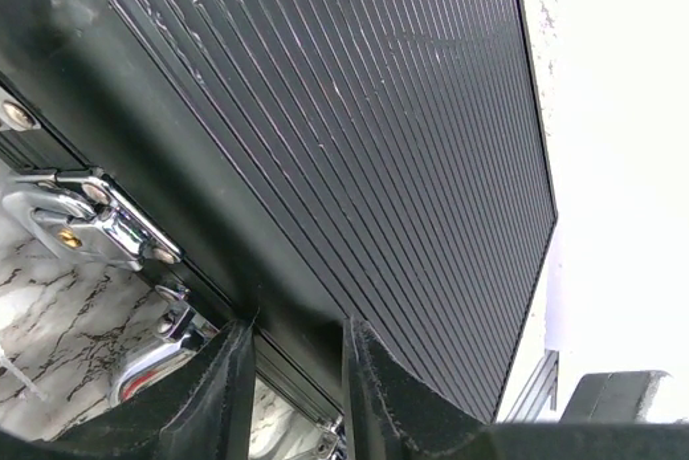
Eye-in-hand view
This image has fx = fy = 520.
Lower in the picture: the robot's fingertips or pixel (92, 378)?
Pixel (92, 378).
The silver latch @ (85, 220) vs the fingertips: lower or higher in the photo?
Higher.
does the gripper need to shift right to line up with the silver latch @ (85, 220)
No.
